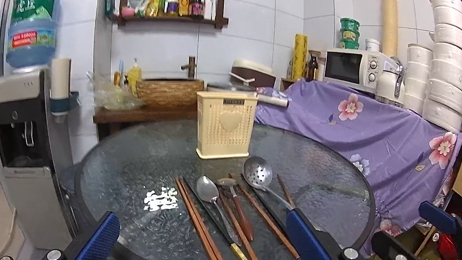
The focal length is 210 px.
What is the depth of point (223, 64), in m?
1.414
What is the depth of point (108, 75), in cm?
120.1
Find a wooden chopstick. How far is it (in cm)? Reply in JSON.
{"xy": [252, 255], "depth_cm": 24.1}
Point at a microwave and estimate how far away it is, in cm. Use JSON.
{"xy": [355, 69], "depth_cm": 91.4}
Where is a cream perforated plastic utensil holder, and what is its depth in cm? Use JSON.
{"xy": [225, 115], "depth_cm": 49.1}
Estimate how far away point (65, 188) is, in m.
0.771
